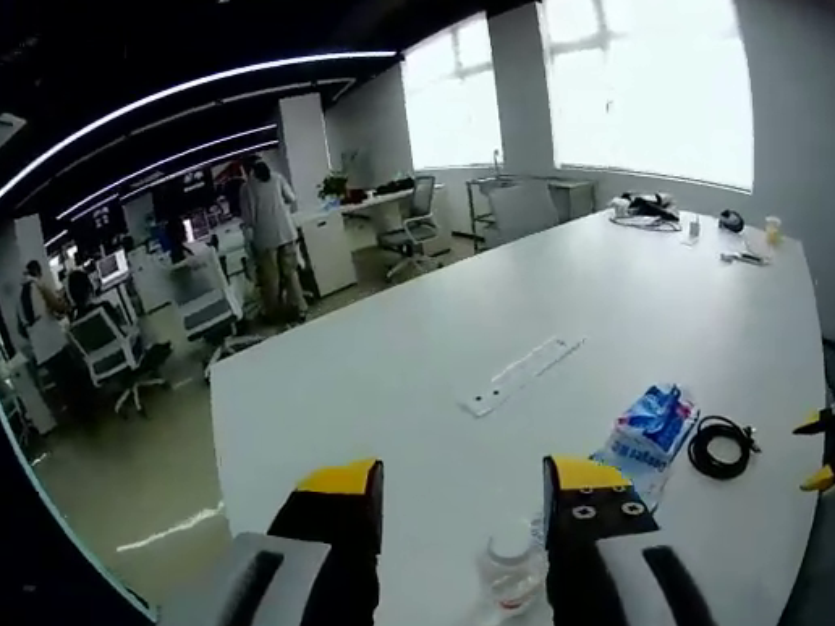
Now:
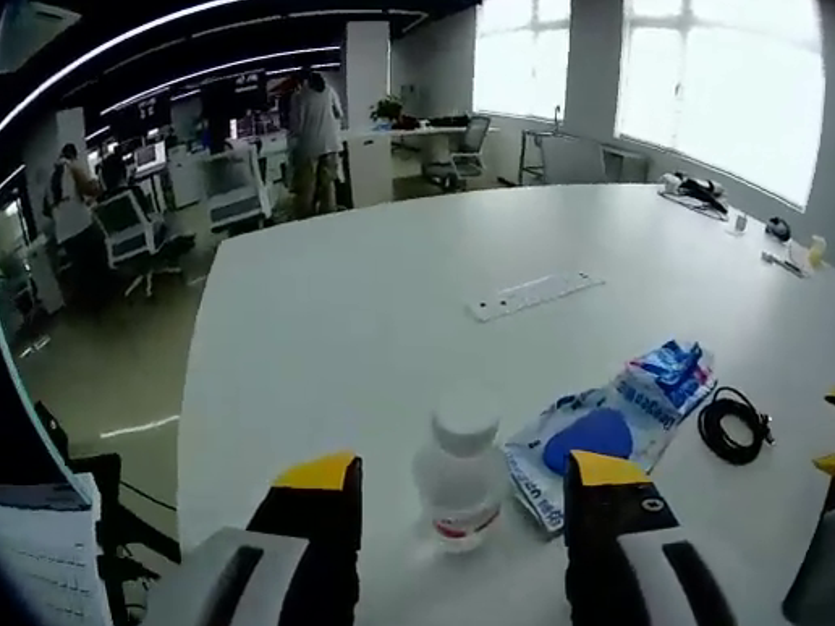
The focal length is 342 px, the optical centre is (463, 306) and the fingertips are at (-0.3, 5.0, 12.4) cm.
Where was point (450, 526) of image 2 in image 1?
[507, 600]
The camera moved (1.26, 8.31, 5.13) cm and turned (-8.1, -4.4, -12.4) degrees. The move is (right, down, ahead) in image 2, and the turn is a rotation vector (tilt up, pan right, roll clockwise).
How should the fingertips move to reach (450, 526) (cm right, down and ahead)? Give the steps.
Match in image 1: (507, 600)
Lens distortion: too large to triangulate
Depth by eye ≈ 17.7 cm
Right of the camera ≈ -0.8 cm
Down from the camera ≈ 13.4 cm
Offset = (right, down, depth) - fingertips = (-0.8, 13.4, 17.7) - (-0.3, 5.0, 12.4) = (-0.5, 8.4, 5.3) cm
Would the fingertips close on that exact spot? no
